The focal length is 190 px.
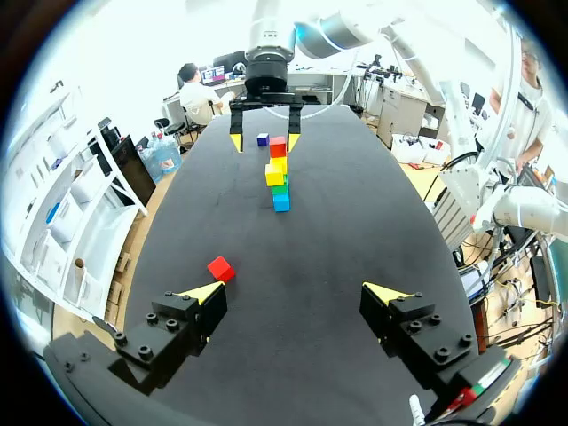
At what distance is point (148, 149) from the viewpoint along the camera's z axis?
151.3 centimetres

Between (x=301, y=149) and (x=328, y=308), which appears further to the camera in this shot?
(x=301, y=149)

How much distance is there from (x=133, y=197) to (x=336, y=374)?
1904 mm

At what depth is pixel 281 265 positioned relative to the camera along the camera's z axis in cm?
30.6

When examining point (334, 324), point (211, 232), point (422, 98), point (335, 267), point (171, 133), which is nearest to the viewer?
point (334, 324)

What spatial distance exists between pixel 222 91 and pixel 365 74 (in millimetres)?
2097

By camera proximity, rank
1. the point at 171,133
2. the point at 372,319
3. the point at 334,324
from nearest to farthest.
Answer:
the point at 372,319 < the point at 334,324 < the point at 171,133

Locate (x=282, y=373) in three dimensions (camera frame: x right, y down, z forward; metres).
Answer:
(-0.014, 0.217, 0.194)

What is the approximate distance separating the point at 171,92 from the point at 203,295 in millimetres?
3491

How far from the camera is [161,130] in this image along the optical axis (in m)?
1.688

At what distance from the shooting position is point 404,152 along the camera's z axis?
1.717 metres

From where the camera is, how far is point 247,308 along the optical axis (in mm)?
259

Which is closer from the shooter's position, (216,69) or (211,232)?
(211,232)

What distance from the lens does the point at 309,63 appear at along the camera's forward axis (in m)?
2.091

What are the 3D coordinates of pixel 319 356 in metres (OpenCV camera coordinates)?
(0.037, 0.196, 0.209)

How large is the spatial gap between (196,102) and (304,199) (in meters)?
2.025

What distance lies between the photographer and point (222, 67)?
185.4cm

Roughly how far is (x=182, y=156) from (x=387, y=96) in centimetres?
272.7

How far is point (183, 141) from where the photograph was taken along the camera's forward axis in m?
2.368

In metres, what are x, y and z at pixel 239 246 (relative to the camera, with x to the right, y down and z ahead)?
(-0.098, 0.053, 0.332)

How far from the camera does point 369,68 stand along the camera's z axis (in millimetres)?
1616

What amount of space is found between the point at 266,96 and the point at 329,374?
45.9 centimetres

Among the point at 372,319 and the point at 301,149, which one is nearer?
the point at 372,319
